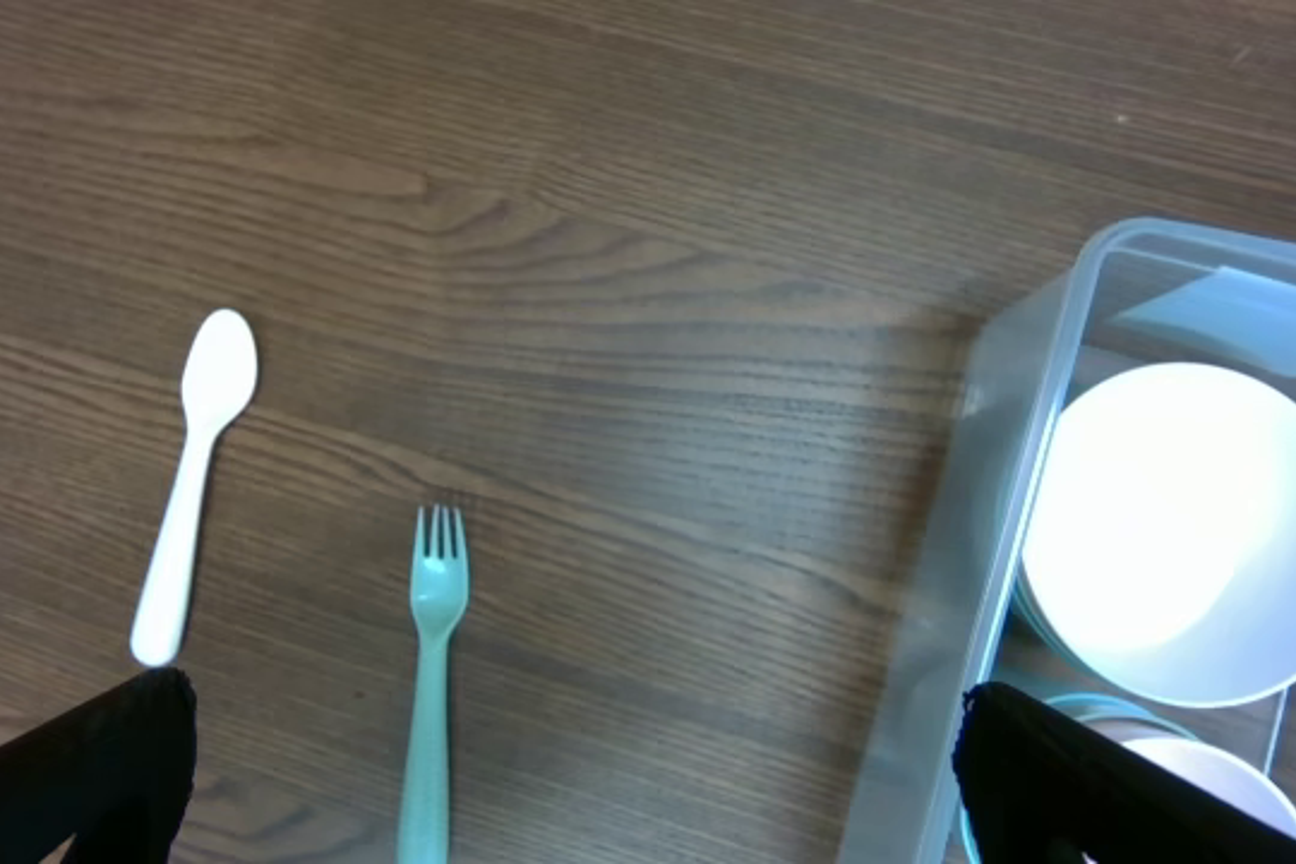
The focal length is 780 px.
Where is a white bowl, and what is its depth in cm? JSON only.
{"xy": [1186, 548], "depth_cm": 30.7}
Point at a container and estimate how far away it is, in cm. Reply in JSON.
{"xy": [1182, 291], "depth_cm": 27.4}
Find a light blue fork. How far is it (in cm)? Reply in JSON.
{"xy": [440, 565], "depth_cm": 33.9}
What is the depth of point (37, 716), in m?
0.345
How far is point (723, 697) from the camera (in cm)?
33.6
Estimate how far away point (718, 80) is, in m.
0.359
